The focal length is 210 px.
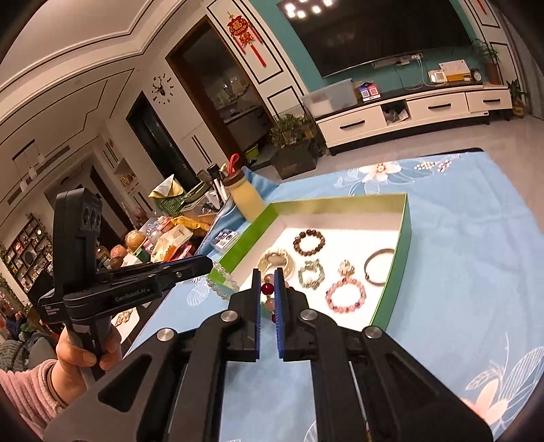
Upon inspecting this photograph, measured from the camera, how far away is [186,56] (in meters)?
2.369

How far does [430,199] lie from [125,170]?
4.473m

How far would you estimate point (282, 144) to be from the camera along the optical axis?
2.057 metres

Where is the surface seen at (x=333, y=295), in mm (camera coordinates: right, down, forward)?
(90, 103, 269)

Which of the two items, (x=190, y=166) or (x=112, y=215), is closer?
(x=190, y=166)

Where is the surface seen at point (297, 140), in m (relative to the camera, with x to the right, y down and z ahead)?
(0.286, -0.808, 1.987)

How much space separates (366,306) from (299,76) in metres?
2.126

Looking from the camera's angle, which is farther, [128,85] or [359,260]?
[128,85]

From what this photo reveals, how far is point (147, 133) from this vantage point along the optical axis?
325.3 cm

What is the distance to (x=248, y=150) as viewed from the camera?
3269mm

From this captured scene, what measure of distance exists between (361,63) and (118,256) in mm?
2215

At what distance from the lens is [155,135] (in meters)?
3.279

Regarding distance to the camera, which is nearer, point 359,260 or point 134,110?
point 359,260

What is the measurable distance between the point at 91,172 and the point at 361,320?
5.552 m

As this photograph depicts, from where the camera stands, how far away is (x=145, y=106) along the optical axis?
284.6cm

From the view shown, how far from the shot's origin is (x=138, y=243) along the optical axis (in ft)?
2.508

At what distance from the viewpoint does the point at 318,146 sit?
1.951m
